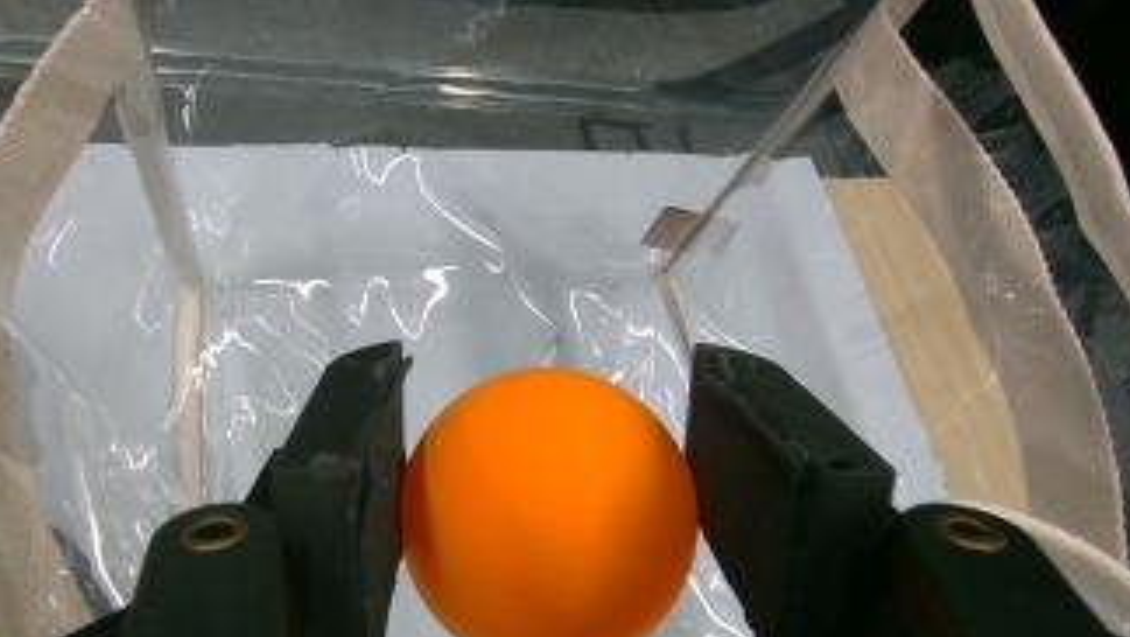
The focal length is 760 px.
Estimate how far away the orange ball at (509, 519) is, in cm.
9.1
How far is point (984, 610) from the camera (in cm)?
5.7
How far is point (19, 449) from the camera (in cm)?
10.7
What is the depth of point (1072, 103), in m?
0.163
